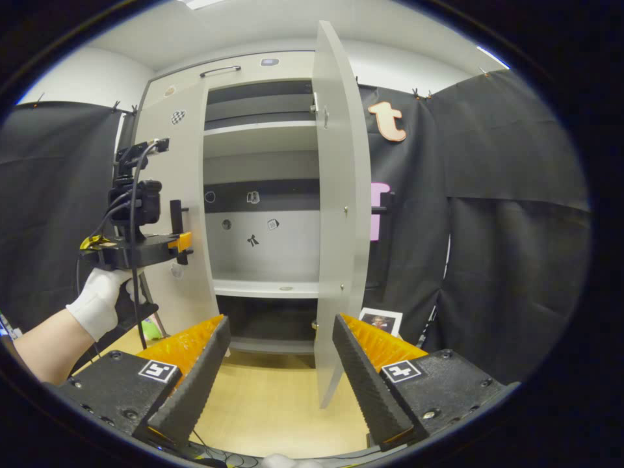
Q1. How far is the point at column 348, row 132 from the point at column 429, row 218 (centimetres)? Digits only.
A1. 101.6

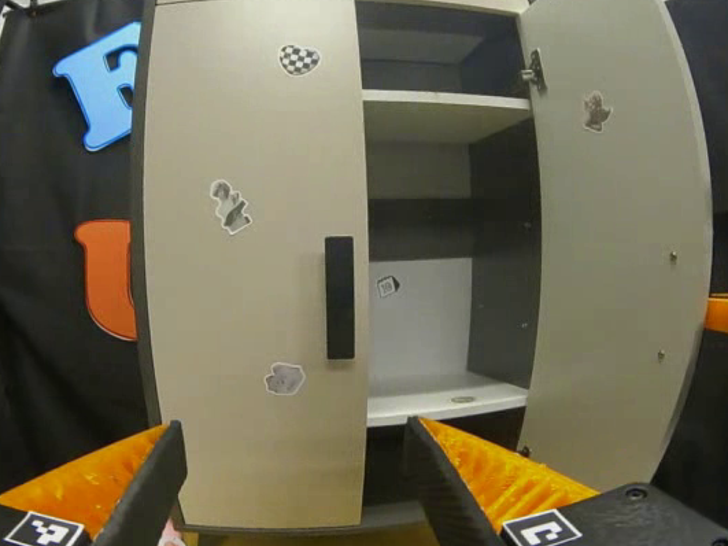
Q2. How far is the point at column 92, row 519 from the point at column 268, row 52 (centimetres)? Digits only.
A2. 50.0

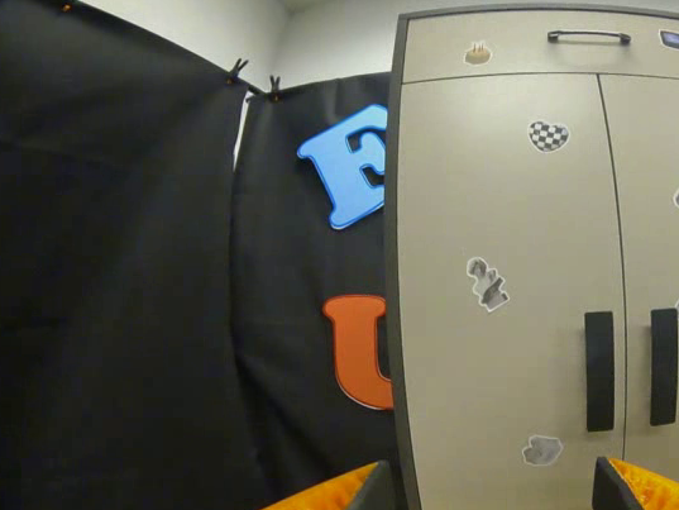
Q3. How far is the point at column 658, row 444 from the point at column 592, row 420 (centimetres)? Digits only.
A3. 10.3

